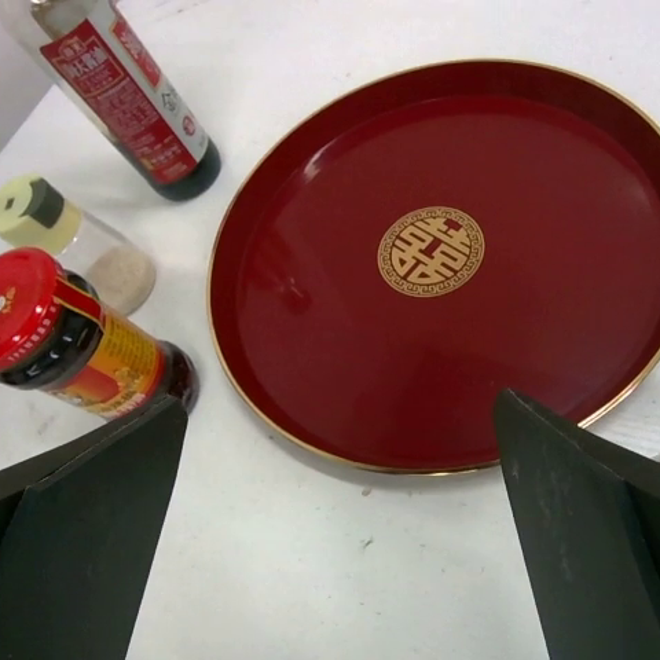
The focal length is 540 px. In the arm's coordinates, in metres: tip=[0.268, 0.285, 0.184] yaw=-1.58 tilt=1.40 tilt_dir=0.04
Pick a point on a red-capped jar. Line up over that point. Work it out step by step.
Red-capped jar: pixel (44, 330)
Spot straight below the gripper: (441, 517)
Offset right in the image ≈ -0.155 m
Offset up in the image ≈ 0.069 m
Image right, in the arm's axes = (cos(yaw), sin(yaw)) = (cos(-1.58), sin(-1.58)) = (-0.009, -1.000)
Image up, in the arm's axes = (-sin(yaw), cos(yaw)) = (1.000, -0.009)
Move = offset right × image right + offset up × image up = -0.155 × (-0.009, -1.000) + 0.069 × (1.000, -0.009) = (0.070, 0.154) m
Goal = tip + move = (0.268, 0.285) + (0.070, 0.154) = (0.338, 0.439) m
Length of the move = √(0.070² + 0.154²) = 0.169 m
Lined up before moving (within 0.02 m)? 0.169 ≥ 0.02, so no
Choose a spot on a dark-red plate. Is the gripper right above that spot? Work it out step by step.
Dark-red plate: pixel (326, 343)
Spot straight below the gripper: (441, 517)
Offset right in the image ≈ -0.062 m
Offset up in the image ≈ 0.110 m
Image right, in the arm's axes = (cos(yaw), sin(yaw)) = (cos(-1.58), sin(-1.58)) = (-0.009, -1.000)
Image up, in the arm's axes = (-sin(yaw), cos(yaw)) = (1.000, -0.009)
Move = offset right × image right + offset up × image up = -0.062 × (-0.009, -1.000) + 0.110 × (1.000, -0.009) = (0.111, 0.061) m
Goal = tip + move = (0.268, 0.285) + (0.111, 0.061) = (0.379, 0.346) m
Length of the move = √(0.111² + 0.061²) = 0.127 m
Lined up (within 0.02 m)? 0.127 ≥ 0.02, so no
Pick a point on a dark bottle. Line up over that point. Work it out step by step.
Dark bottle: pixel (120, 90)
Spot straight below the gripper: (441, 517)
Offset right in the image ≈ -0.170 m
Offset up in the image ≈ 0.264 m
Image right, in the arm's axes = (cos(yaw), sin(yaw)) = (cos(-1.58), sin(-1.58)) = (-0.009, -1.000)
Image up, in the arm's axes = (-sin(yaw), cos(yaw)) = (1.000, -0.009)
Move = offset right × image right + offset up × image up = -0.170 × (-0.009, -1.000) + 0.264 × (1.000, -0.009) = (0.266, 0.168) m
Goal = tip + move = (0.268, 0.285) + (0.266, 0.168) = (0.534, 0.453) m
Length of the move = √(0.266² + 0.168²) = 0.315 m
Lined up before moving (within 0.02 m)? 0.315 ≥ 0.02, so no
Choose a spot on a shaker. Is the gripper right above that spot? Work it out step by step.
Shaker: pixel (59, 234)
Spot straight below the gripper: (441, 517)
Offset right in the image ≈ -0.217 m
Offset up in the image ≈ 0.174 m
Image right, in the arm's axes = (cos(yaw), sin(yaw)) = (cos(-1.58), sin(-1.58)) = (-0.009, -1.000)
Image up, in the arm's axes = (-sin(yaw), cos(yaw)) = (1.000, -0.009)
Move = offset right × image right + offset up × image up = -0.217 × (-0.009, -1.000) + 0.174 × (1.000, -0.009) = (0.176, 0.215) m
Goal = tip + move = (0.268, 0.285) + (0.176, 0.215) = (0.444, 0.500) m
Length of the move = √(0.176² + 0.215²) = 0.278 m
Lined up (within 0.02 m)? 0.278 ≥ 0.02, so no
